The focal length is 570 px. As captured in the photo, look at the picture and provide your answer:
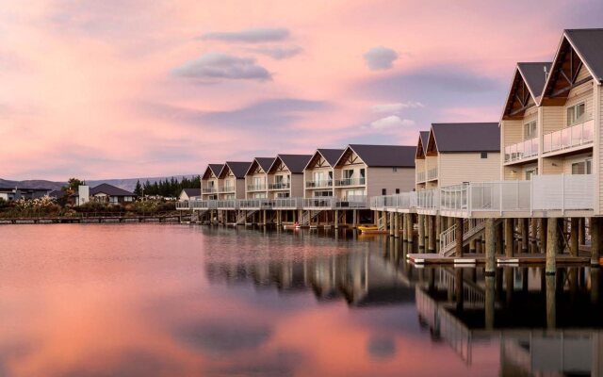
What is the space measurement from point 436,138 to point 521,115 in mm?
12535

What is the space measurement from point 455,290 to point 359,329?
259 inches

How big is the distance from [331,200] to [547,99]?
3533 cm

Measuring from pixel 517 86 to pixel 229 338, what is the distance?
78.7ft

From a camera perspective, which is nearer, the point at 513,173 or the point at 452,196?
the point at 452,196

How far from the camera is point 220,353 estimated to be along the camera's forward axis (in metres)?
13.6

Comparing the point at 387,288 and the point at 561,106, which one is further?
the point at 561,106

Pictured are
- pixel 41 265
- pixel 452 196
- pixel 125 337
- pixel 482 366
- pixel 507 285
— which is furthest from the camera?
pixel 41 265

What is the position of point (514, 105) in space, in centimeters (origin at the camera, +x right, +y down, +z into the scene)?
(1241, -485, 3291)

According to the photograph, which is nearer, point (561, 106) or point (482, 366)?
point (482, 366)

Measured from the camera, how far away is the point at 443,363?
12844 mm

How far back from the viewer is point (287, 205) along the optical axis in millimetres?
67250

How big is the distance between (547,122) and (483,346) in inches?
659

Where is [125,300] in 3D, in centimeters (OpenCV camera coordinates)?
(-640, 406, 2059)

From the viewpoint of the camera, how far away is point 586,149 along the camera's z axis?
2408 centimetres

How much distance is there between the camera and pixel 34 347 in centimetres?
1452

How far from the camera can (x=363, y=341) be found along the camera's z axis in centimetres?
1465

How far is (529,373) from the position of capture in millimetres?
12211

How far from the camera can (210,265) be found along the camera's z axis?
3028cm

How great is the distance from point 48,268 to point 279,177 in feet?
161

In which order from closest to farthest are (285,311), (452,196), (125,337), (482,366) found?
(482,366), (125,337), (285,311), (452,196)

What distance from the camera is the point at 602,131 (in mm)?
22219

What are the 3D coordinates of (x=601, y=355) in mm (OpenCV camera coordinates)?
(7039, 3923, 13273)
